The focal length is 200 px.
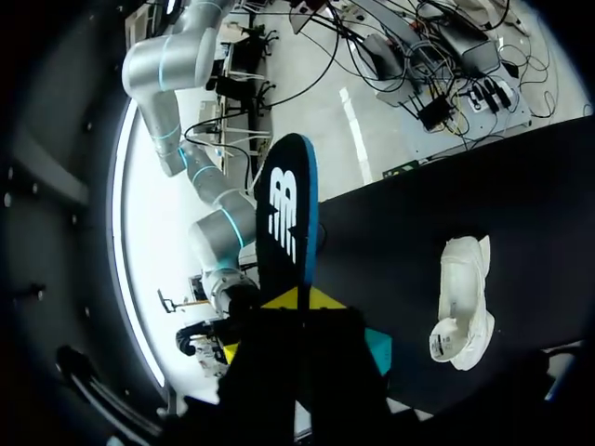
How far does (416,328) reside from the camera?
0.358m

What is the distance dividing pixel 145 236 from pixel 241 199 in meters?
2.941

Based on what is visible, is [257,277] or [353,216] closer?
[353,216]

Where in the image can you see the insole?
(289, 209)

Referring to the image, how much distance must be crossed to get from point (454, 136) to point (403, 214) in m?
0.774

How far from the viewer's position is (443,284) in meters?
0.244

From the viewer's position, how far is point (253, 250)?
3219mm

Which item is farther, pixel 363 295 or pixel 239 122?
pixel 239 122

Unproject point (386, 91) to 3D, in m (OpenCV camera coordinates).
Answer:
(0.424, -0.639, 0.763)

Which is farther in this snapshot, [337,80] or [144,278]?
[144,278]

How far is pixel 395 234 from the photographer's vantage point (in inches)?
16.32

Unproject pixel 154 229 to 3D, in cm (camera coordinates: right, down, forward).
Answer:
(-223.4, 16.8, 236.6)

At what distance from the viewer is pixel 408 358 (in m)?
0.363

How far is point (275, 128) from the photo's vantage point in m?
2.646

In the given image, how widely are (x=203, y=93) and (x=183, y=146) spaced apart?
354.8 centimetres

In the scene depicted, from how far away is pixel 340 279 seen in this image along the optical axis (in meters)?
0.602

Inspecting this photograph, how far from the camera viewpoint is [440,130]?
774 mm

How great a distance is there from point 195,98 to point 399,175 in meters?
3.929
